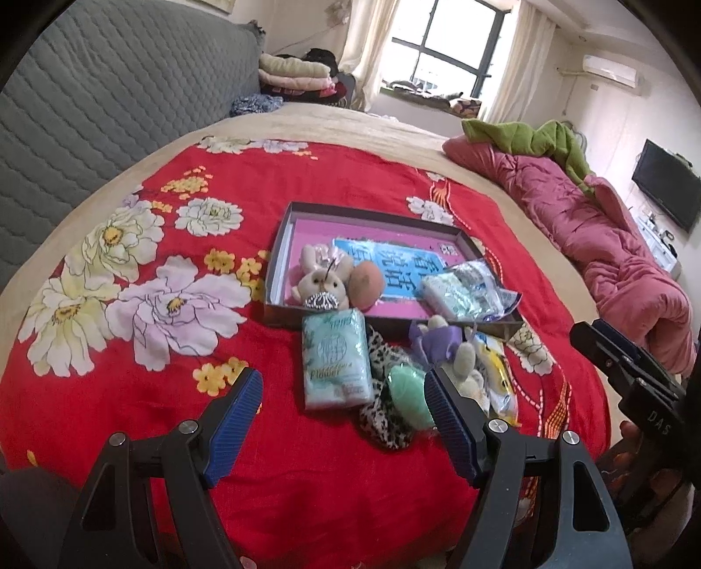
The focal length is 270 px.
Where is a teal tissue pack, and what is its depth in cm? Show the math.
Position in the image: (335, 360)
Endpoints: (329, 311), (340, 407)
Span in pixels = √((340 − 329)² + (407 − 311)²) = 97 px
True span ≈ 8.0 cm
Depth = focal length × true span / span in pixels = 270 × 8.0 / 97 = 22.3 cm
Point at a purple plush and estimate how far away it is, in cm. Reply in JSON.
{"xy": [438, 343], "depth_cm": 22.8}
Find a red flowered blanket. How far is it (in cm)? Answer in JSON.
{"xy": [132, 350], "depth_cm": 19.0}
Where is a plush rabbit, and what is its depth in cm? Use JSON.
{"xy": [321, 286], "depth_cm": 25.7}
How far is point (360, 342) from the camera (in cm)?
21.3
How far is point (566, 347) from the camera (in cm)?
33.4
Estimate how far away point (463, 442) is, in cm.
7.2
